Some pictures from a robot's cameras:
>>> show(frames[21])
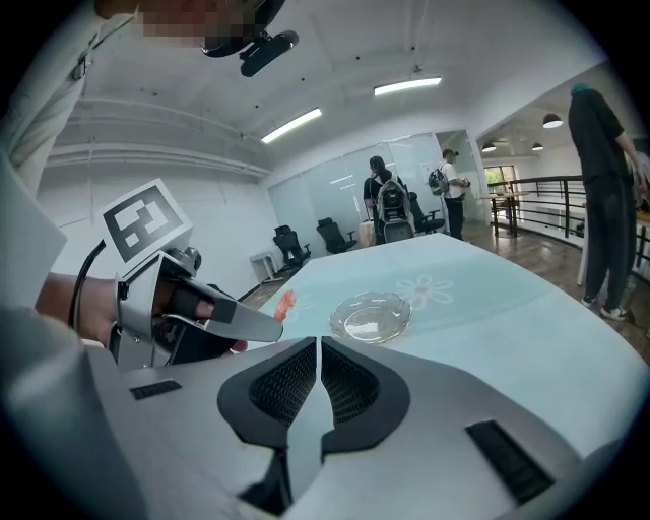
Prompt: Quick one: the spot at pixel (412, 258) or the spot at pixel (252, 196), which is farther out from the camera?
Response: spot at pixel (252, 196)

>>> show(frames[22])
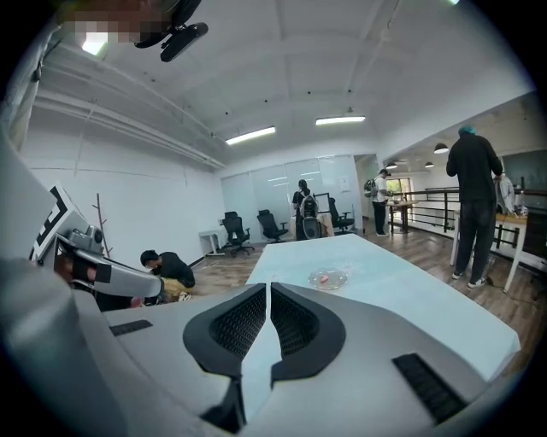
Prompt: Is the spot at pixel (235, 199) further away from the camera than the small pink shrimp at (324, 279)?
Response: Yep.

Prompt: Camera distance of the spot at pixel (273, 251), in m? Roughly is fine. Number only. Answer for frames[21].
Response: 3.1

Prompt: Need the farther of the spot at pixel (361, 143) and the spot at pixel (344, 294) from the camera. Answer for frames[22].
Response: spot at pixel (361, 143)

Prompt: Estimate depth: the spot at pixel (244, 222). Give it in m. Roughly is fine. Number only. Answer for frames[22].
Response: 4.0

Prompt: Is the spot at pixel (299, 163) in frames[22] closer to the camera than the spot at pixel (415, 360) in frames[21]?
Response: Nope.

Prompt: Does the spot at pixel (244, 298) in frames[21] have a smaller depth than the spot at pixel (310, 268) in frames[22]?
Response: Nope.

